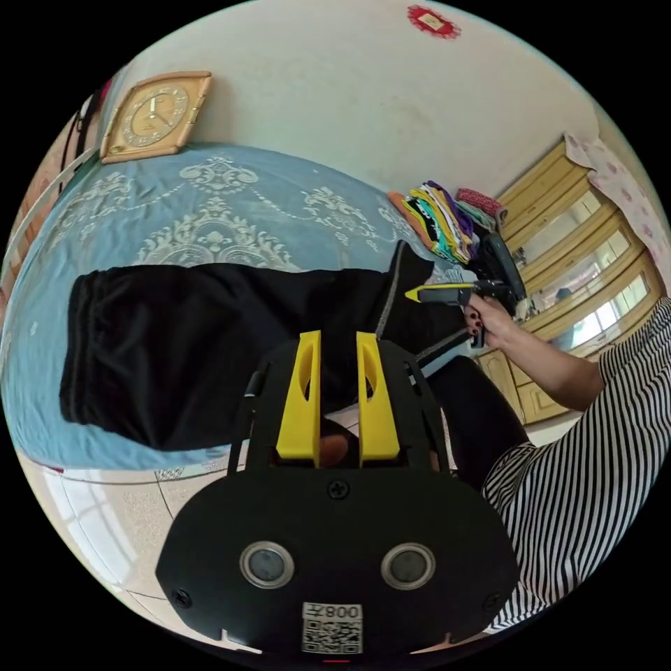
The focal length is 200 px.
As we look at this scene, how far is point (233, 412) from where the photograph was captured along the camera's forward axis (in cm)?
20.4

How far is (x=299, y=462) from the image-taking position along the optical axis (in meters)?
0.06

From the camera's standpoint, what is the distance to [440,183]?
967 mm

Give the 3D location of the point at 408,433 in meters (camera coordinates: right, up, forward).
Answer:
(0.027, -0.035, 0.067)

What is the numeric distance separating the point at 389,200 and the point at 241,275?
3.409 ft

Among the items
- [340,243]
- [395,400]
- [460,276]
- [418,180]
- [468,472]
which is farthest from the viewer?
[418,180]

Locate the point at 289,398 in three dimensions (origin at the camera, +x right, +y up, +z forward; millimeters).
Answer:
(-21, -24, 80)

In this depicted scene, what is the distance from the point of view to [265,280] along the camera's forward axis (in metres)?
0.28

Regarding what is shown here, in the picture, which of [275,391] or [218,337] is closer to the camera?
[275,391]

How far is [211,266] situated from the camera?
254 mm

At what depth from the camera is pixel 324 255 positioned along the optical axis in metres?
0.43

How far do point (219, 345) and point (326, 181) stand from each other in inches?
30.72

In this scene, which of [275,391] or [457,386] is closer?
[275,391]

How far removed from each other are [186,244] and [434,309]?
25.54 inches

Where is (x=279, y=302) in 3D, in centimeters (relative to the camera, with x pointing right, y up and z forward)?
(-8.6, 5.7, 27.9)

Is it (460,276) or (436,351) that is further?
(460,276)

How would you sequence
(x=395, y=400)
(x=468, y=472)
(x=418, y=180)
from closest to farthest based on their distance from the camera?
(x=395, y=400), (x=468, y=472), (x=418, y=180)

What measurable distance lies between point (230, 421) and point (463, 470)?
0.50 m

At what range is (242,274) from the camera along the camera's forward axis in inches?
10.26

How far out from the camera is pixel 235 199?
0.38m

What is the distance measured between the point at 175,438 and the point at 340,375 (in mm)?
245

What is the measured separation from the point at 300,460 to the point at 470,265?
1.31 m

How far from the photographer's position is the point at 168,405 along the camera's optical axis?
162 mm
